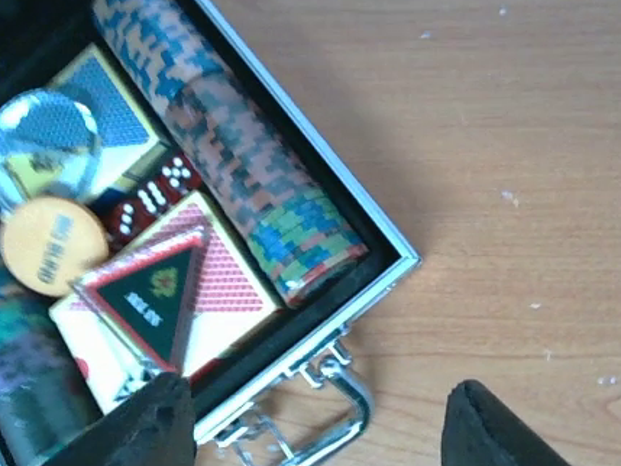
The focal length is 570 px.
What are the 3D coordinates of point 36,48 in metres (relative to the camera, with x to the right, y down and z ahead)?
(-0.134, -0.091, 0.273)

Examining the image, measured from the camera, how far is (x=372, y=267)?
8.54 inches

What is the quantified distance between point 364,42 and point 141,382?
7.28 inches

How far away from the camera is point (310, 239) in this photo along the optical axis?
8.53 inches

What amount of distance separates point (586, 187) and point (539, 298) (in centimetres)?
5.0

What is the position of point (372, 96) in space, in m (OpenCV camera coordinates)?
(0.029, -0.064, 0.263)

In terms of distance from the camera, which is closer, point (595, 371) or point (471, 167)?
point (595, 371)

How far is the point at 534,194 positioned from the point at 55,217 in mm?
212

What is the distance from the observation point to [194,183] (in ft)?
0.847

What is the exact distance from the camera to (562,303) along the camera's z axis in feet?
0.754

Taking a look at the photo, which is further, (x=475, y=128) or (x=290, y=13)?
(x=290, y=13)

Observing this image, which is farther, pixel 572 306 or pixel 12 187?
pixel 12 187

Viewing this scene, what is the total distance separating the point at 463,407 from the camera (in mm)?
85

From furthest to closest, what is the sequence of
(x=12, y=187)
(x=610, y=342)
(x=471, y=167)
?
(x=12, y=187)
(x=471, y=167)
(x=610, y=342)

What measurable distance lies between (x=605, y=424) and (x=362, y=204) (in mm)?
127

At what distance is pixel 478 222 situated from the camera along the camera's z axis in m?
0.243

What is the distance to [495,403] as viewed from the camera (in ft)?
0.270

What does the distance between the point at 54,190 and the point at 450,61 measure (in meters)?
0.194

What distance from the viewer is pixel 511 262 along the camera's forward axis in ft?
0.778

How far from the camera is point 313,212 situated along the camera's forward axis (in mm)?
222

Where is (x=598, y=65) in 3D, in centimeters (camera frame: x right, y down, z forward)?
(12.3, -7.2, 23.6)

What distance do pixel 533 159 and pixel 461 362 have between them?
0.091 metres

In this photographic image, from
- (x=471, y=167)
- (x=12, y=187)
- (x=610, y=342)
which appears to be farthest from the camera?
(x=12, y=187)
